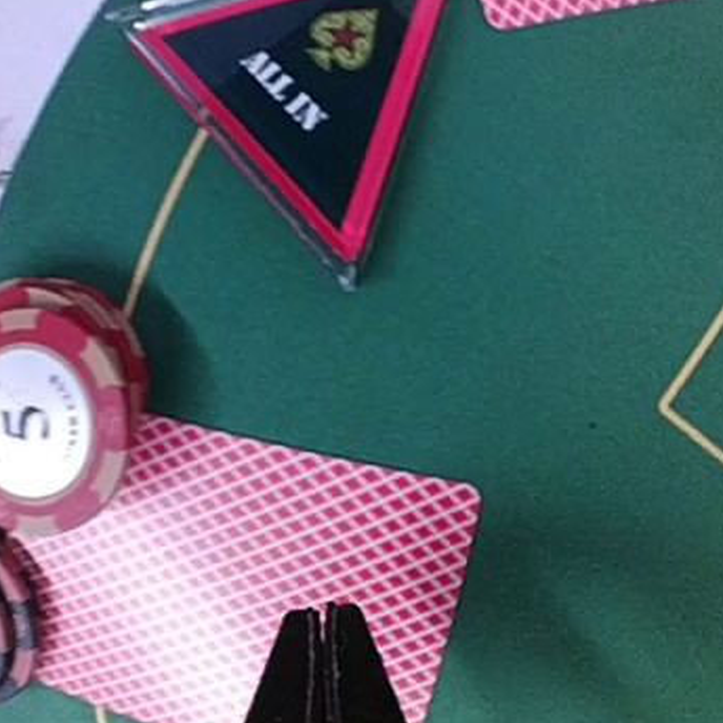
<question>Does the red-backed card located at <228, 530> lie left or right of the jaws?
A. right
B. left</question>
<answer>B.</answer>
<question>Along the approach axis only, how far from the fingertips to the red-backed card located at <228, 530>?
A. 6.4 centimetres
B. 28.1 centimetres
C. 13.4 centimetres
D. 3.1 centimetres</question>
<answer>D.</answer>
